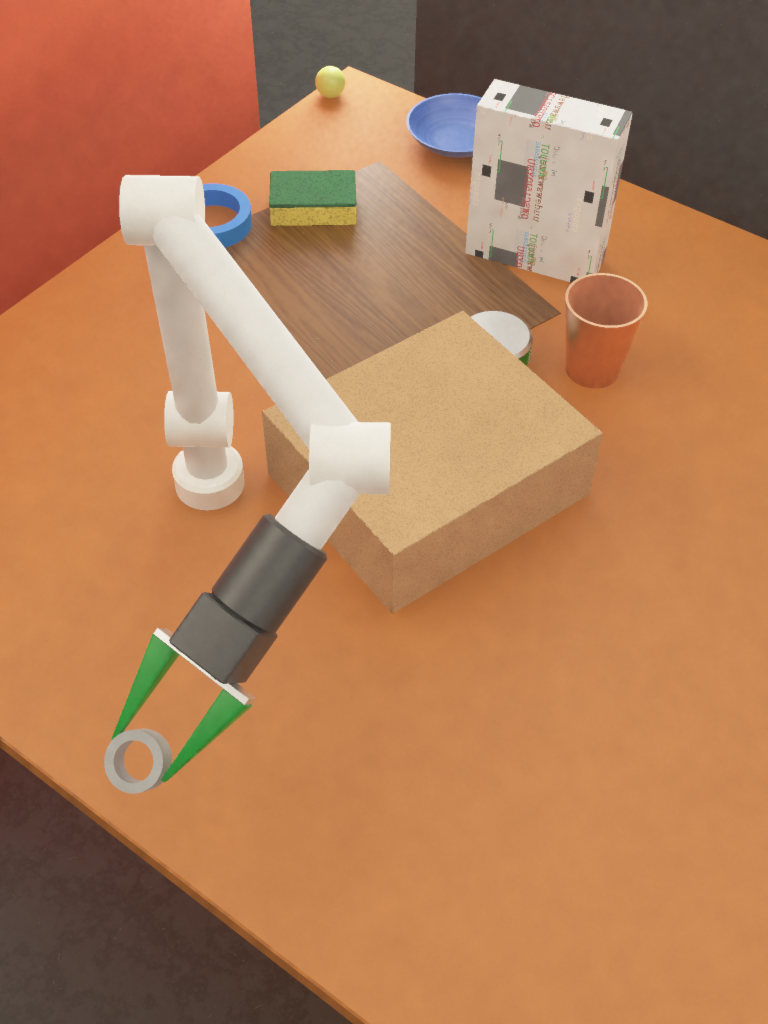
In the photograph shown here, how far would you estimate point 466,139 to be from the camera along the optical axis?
1.639 m

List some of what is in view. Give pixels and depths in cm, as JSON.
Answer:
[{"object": "box", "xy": [544, 180], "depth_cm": 136.4}]

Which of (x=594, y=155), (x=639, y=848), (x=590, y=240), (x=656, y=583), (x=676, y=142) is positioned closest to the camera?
(x=639, y=848)

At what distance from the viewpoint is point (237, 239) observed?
4.908 feet

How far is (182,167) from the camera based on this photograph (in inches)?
73.58

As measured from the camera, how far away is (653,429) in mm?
1307

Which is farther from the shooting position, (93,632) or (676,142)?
(676,142)

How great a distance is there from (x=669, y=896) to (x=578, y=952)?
3.61 inches

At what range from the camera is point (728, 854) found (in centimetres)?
100.2

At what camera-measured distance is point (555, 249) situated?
1.429m

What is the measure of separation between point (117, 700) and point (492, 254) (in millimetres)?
728

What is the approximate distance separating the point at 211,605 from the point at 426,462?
335 mm

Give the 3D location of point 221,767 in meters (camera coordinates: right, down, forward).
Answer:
(-0.143, 0.225, 1.049)

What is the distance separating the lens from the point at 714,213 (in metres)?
1.766

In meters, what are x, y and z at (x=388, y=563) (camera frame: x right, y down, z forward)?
(0.004, 0.047, 1.097)

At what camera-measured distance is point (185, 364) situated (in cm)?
108.1

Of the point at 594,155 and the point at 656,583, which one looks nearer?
the point at 656,583

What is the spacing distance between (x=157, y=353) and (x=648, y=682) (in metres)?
0.667
